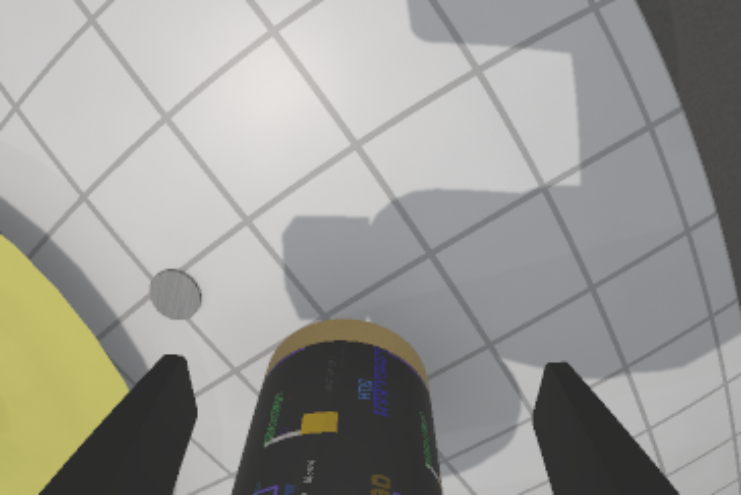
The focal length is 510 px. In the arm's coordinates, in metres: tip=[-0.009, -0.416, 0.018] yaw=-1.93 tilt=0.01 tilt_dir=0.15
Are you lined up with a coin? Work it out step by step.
Coin: at (176, 294)
Going straight down, the gripper lands at: (369, 259)
Gap right in the picture: about -0.072 m
Gap up in the picture: about -0.015 m
Picture right, in the arm's axes = (cos(yaw), sin(yaw)) = (cos(-1.93), sin(-1.93)) = (-0.352, -0.936)
Picture up, in the arm's axes = (-sin(yaw), cos(yaw)) = (0.936, -0.352)
Move = gap right * picture right + gap up * picture up = -0.072 * (-0.352, -0.936) + (-0.015) * (0.936, -0.352) = (0.011, 0.073) m
New position = tip + move = (-0.009, -0.416) + (0.011, 0.073) = (0.002, -0.343) m
Length of the move = sqrt(0.011^2 + 0.073^2) = 0.074 m
Lined up (within 0.02 m)? 0.074 >= 0.02, so no
